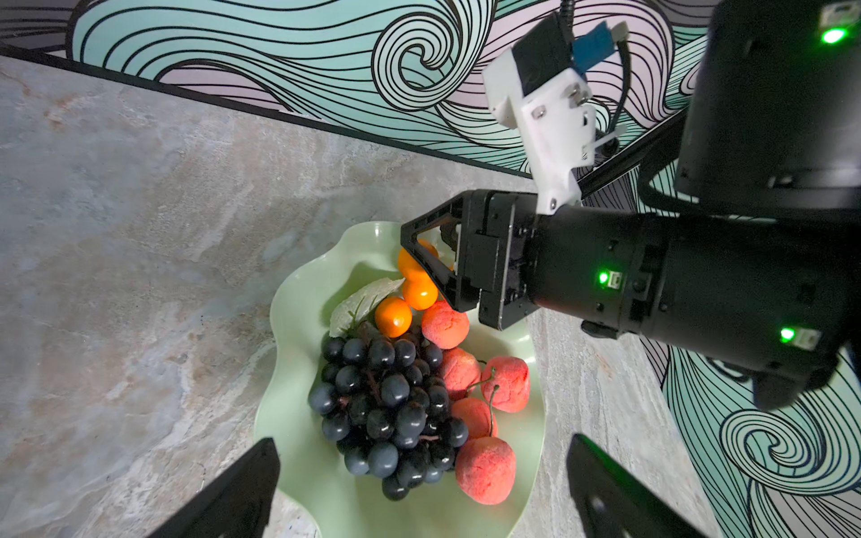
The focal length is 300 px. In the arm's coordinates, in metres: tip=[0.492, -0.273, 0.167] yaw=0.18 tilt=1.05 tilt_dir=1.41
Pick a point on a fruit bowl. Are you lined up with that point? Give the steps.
Fruit bowl: at (298, 326)
Going straight down, the gripper lands at: (323, 450)
Error right in the picture ~ -0.029 m
Error up in the picture ~ 0.063 m
Picture right, in the arm's axes = (cos(yaw), sin(yaw)) = (cos(0.18), sin(0.18)) = (0.984, 0.179)
Picture up, in the arm's axes = (-sin(yaw), cos(yaw)) = (-0.179, 0.984)
Move = error right * picture right + error up * picture up = -0.029 * (0.984, 0.179) + 0.063 * (-0.179, 0.984) = (-0.040, 0.057) m
Target = tip + move = (0.492, -0.273) + (-0.040, 0.057) = (0.452, -0.216) m
Length of the move = sqrt((-0.040)**2 + 0.057**2) = 0.070 m
Lined up (within 0.02 m)? 0.070 >= 0.02, so no
